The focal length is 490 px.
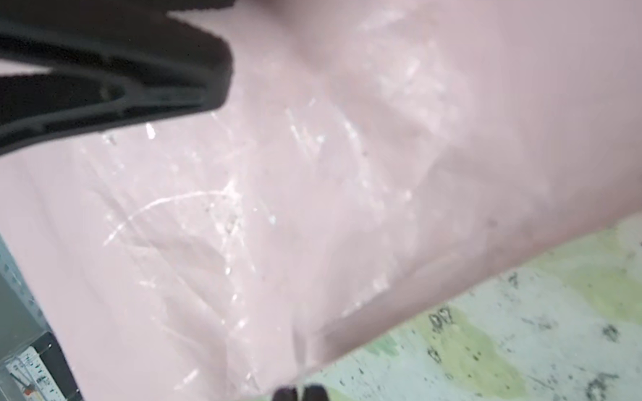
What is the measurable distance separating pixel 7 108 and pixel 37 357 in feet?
1.189

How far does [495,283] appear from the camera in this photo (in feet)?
0.560

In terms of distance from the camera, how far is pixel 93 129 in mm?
78

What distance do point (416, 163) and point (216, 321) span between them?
68mm

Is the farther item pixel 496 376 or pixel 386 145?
pixel 496 376

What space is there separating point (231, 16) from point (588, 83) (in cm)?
5.9

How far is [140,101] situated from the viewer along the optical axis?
0.235 feet

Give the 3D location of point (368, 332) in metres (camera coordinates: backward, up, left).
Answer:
(-0.094, -0.022, -0.008)

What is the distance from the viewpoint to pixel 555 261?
0.157m

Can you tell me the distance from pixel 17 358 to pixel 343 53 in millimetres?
406

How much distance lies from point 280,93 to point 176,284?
58mm

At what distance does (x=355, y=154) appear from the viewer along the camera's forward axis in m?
0.082

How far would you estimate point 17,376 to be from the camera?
38.4cm

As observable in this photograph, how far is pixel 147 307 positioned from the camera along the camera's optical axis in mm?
129

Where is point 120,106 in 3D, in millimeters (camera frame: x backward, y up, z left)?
(-72, 14, 31)

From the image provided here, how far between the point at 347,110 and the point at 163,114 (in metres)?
0.030

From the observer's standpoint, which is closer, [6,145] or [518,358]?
[6,145]

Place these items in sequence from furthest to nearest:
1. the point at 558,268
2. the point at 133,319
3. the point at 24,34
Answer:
the point at 558,268, the point at 133,319, the point at 24,34

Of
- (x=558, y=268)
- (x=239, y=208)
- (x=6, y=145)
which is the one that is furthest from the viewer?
(x=558, y=268)

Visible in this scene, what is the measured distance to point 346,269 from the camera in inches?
3.58

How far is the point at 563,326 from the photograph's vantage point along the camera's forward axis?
0.542 ft

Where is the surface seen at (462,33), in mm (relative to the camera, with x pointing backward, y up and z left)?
(-64, 21, -19)

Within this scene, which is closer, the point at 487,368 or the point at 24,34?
the point at 24,34
